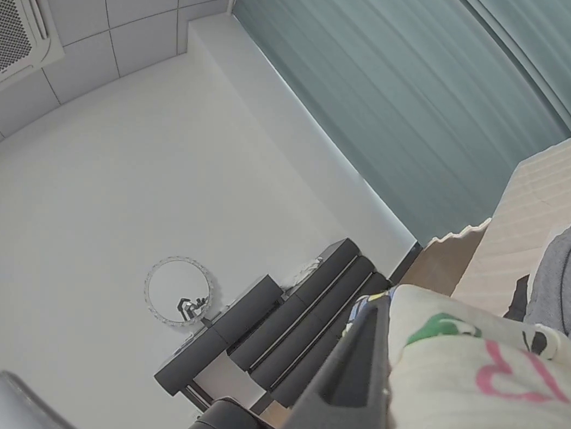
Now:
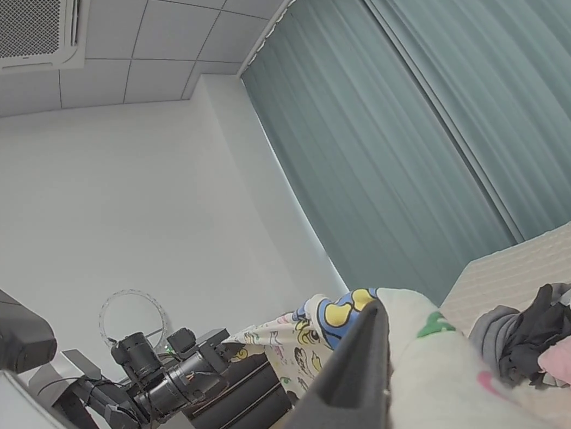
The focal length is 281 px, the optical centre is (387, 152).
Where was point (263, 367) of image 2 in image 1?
[314, 304]
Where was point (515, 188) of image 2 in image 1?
[564, 68]
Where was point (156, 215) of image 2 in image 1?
[178, 177]
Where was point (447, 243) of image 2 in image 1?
[490, 144]
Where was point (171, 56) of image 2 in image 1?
[150, 12]
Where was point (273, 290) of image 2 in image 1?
[313, 225]
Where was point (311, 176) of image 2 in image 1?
[328, 97]
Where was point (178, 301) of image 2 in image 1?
[219, 257]
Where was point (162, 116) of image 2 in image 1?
[163, 77]
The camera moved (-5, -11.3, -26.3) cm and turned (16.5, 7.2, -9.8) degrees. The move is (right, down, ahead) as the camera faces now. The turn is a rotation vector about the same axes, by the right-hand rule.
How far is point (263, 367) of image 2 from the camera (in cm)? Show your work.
Match in image 1: (314, 304)
Lens distortion: too large to triangulate
Depth ≈ 159.2 cm
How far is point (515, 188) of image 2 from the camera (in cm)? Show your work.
Match in image 1: (564, 68)
Lens distortion: too large to triangulate
Depth ≈ 156.8 cm
